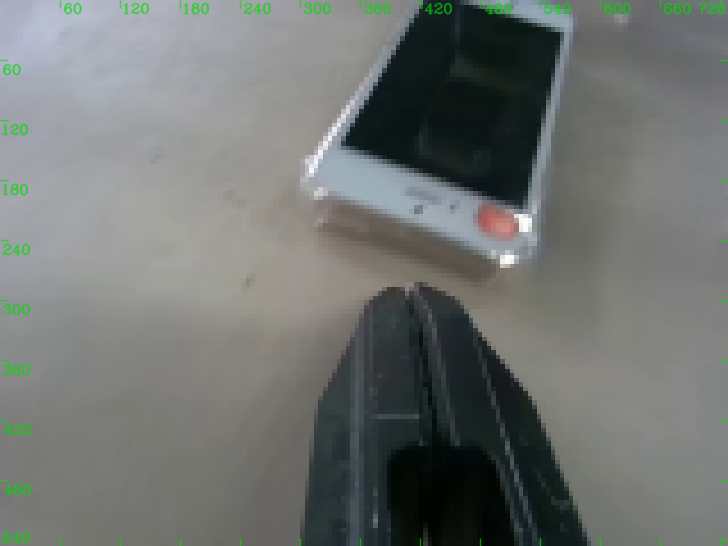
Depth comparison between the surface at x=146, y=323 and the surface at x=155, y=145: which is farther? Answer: The surface at x=155, y=145
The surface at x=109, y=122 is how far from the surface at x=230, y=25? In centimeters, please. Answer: About 6.4 cm
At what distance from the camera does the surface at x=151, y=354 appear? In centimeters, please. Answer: About 9.3 cm
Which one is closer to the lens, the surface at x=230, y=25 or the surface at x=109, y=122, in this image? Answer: The surface at x=109, y=122
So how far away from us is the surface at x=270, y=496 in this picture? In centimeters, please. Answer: About 8.0 cm
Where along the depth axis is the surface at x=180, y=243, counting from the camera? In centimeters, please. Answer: About 10.9 cm
